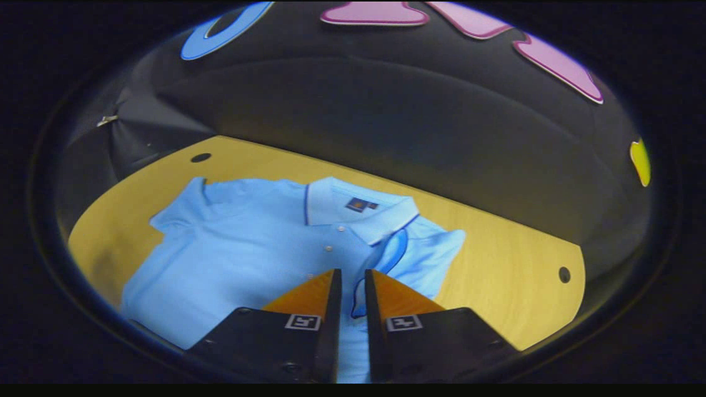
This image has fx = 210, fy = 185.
Q: Which has the larger depth value, the spot at [493, 205] or the spot at [495, 151]?
[a] the spot at [495, 151]
[b] the spot at [493, 205]
A: b
Q: Camera-to-spot at [292, 78] range?
[a] 113.1cm
[b] 27.3cm
[c] 230.1cm
[d] 55.6cm
A: b
Q: quick check: the spot at [248, 70] or the spot at [223, 155] closer to cam?
[a] the spot at [223, 155]
[b] the spot at [248, 70]
A: b
Q: Farther one, the spot at [328, 337] or the spot at [304, 135]?
[a] the spot at [328, 337]
[b] the spot at [304, 135]
A: b
Q: Estimate the real-world distance between the spot at [248, 70] and the spot at [328, 337].
[a] 46.1cm
[b] 14.4cm
[c] 25.8cm
[d] 82.4cm
A: a
Q: How much is the distance from the spot at [304, 135] to the spot at [495, 151]?
[a] 16.2cm
[b] 35.2cm
A: b
